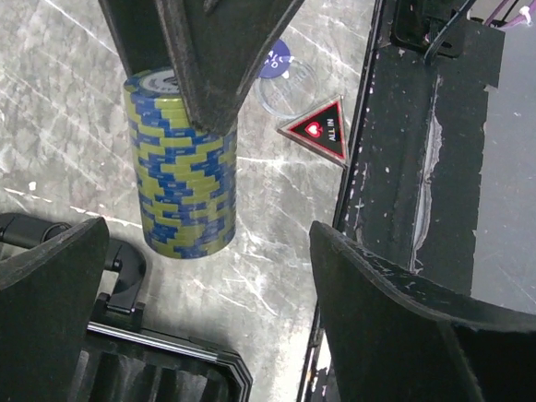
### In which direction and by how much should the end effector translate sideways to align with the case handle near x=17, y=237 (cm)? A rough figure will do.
Left by 15 centimetres.

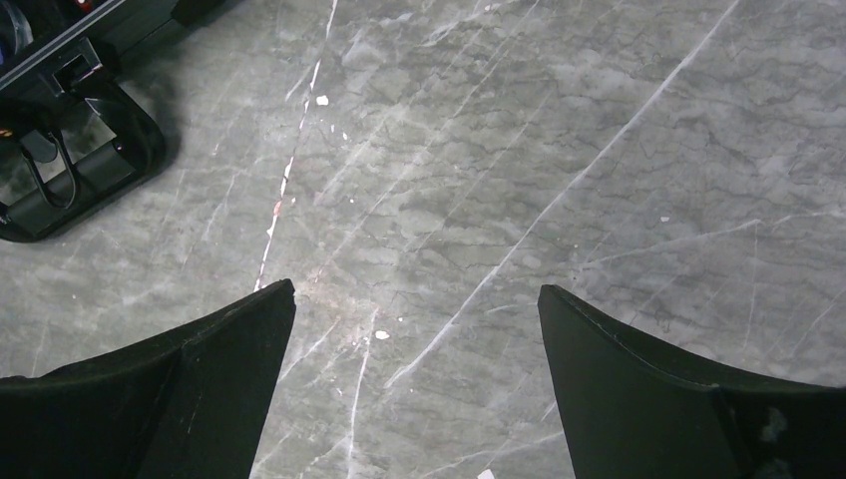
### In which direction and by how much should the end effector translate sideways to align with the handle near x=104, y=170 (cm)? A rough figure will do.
Left by 19 centimetres.

